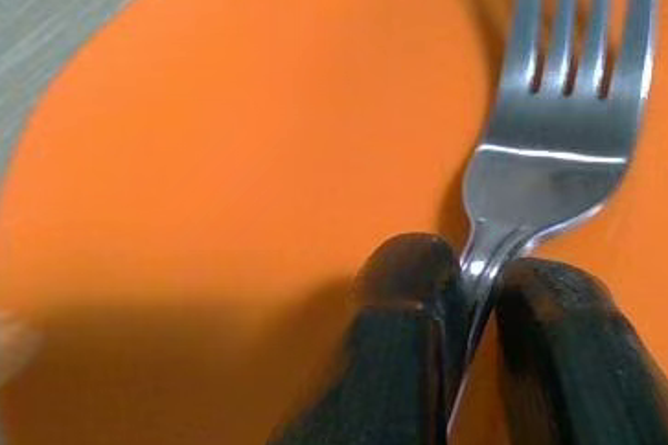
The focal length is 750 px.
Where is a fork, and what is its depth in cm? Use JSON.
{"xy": [554, 151], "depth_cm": 12.4}
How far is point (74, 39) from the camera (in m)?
0.21
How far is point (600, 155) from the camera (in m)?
0.12
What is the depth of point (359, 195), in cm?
13.4
